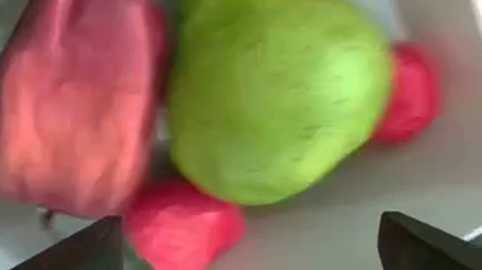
If a pointer landed on the red pepper at column 70, row 97 when it was meant for the green pear, which direction would correct it, right or left?
Options: right | left
right
If the green pear is to end up where the red pepper at column 70, row 97 is now, must it go left or right in the camera view?
Options: right | left
left
